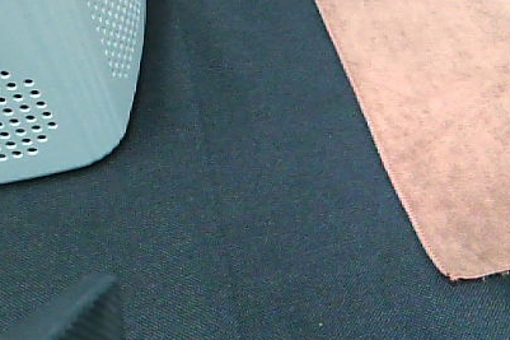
### remaining gripper advance to the basket @ (36, 9)?
A. 0.145 m
B. 0.249 m
B.

### For the next grasp on the basket @ (36, 9), shift left or shift right?
A. left
B. right
A.

